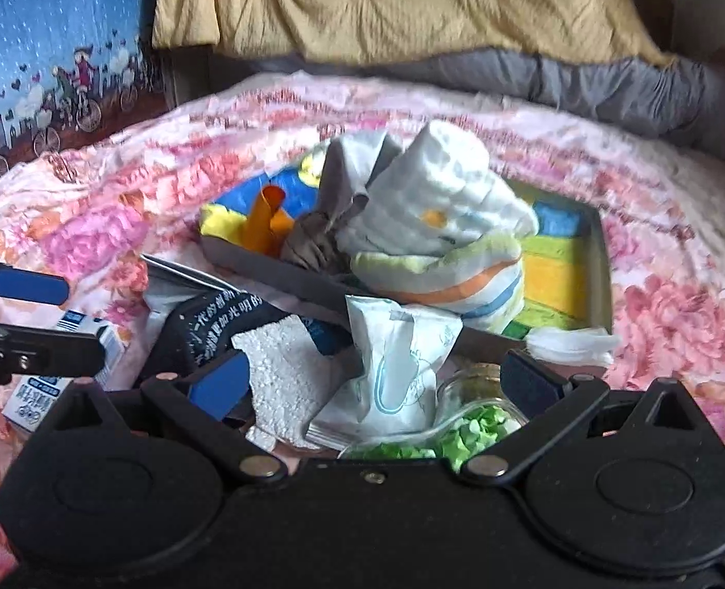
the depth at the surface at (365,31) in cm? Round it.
93
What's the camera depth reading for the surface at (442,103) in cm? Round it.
77
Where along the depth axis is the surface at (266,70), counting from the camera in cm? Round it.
104
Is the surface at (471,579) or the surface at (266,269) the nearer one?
surface at (471,579)
